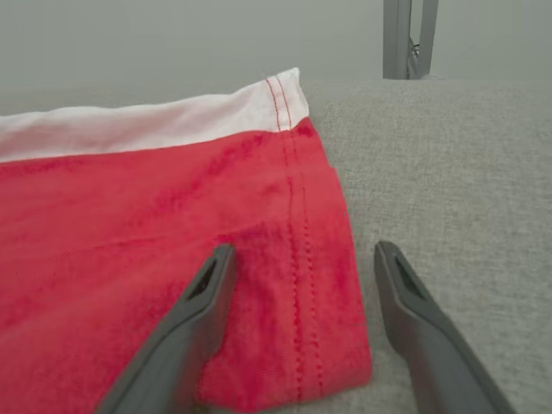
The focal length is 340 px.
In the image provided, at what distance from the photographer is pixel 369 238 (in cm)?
11.9

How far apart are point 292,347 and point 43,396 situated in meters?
0.06

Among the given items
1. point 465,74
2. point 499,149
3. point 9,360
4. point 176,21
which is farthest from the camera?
point 176,21

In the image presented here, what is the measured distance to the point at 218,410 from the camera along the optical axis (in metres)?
0.09

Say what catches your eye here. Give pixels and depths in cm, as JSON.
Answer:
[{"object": "garment", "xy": [64, 223], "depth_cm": 13.8}]

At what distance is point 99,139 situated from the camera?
0.17m

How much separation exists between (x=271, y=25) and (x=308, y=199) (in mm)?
469

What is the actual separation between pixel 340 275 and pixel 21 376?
0.09 meters

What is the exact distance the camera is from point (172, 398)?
63 mm

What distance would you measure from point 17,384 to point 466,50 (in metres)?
0.54

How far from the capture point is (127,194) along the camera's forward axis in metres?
0.15

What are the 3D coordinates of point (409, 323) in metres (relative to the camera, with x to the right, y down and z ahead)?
(0.030, 0.026, 0.074)

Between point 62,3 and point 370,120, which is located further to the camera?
point 62,3

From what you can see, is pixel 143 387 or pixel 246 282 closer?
pixel 143 387

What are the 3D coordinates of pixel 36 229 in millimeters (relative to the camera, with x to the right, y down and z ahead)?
(-92, 9, 137)

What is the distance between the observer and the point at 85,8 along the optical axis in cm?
59.9

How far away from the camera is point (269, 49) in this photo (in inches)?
21.05

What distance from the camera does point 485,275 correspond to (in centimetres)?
10.0
